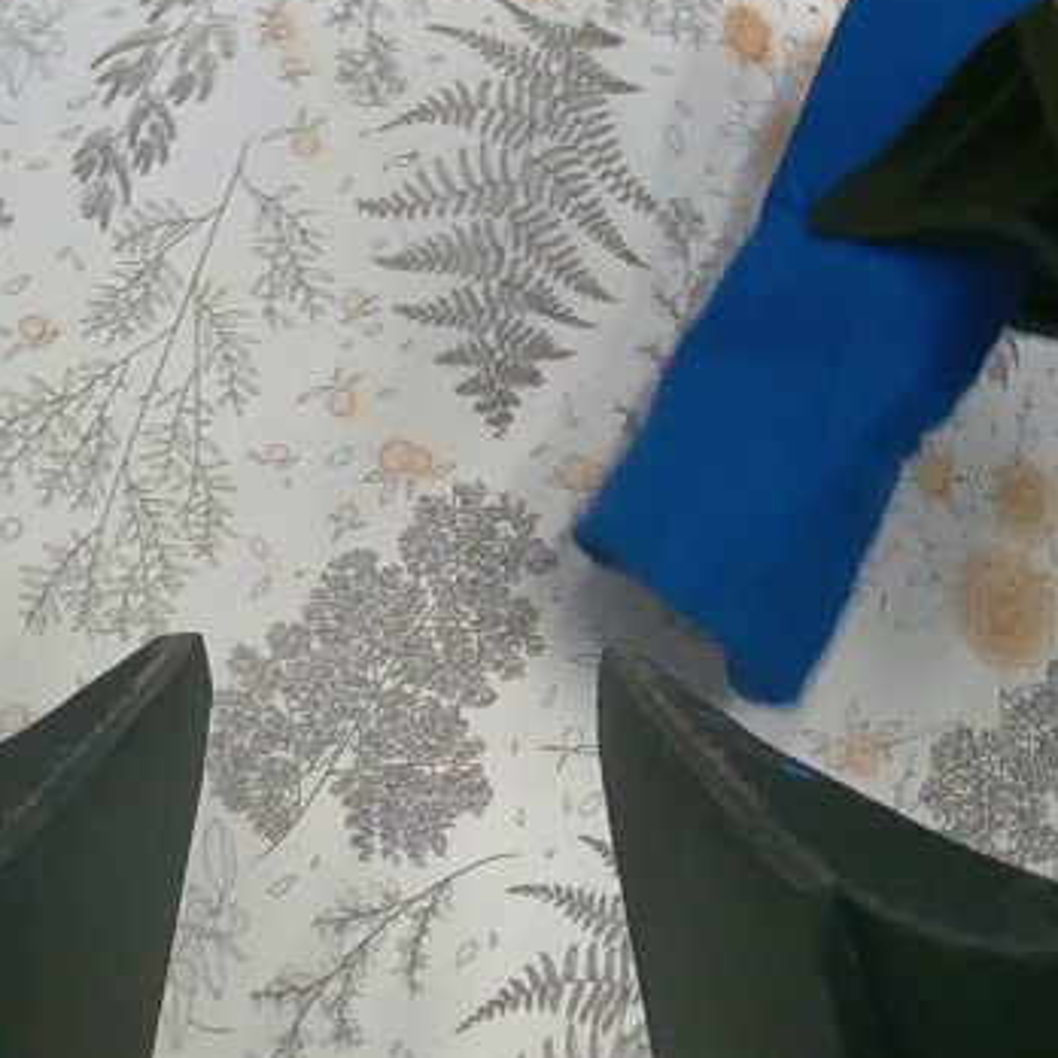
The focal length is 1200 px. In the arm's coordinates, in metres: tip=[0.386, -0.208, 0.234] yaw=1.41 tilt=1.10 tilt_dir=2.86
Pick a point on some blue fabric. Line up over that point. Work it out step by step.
Blue fabric: pixel (828, 354)
Spot straight below the gripper: (244, 731)
Offset right in the picture ~ 0.147 m
Offset up in the picture ~ 0.100 m
Picture right, in the arm's axes = (cos(yaw), sin(yaw)) = (cos(1.41), sin(1.41)) = (0.160, 0.987)
Picture up, in the arm's axes = (-sin(yaw), cos(yaw)) = (-0.987, 0.160)
Move = offset right * picture right + offset up * picture up = 0.147 * (0.160, 0.987) + 0.100 * (-0.987, 0.160) = (-0.075, 0.161) m
New position = tip + move = (0.386, -0.208) + (-0.075, 0.161) = (0.311, -0.047) m
Distance to move = sqrt((-0.075)**2 + 0.161**2) = 0.178 m
Lined up already (within 0.02 m)? 0.178 >= 0.02, so no
